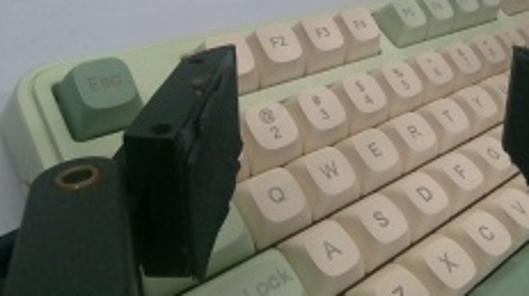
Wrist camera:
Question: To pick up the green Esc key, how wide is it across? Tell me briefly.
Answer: The width across the green Esc key works out to 0.8 inches.

